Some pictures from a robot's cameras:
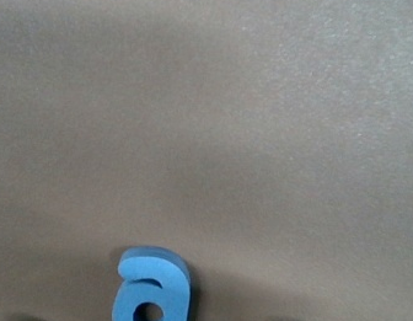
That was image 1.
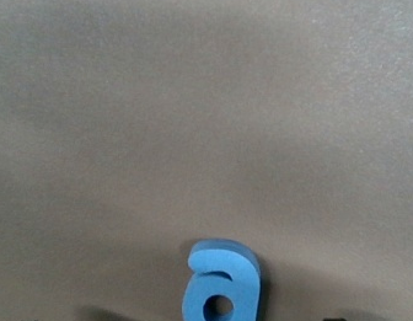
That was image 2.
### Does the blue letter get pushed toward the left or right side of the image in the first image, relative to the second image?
Left.

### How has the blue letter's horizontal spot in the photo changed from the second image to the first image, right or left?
Left.

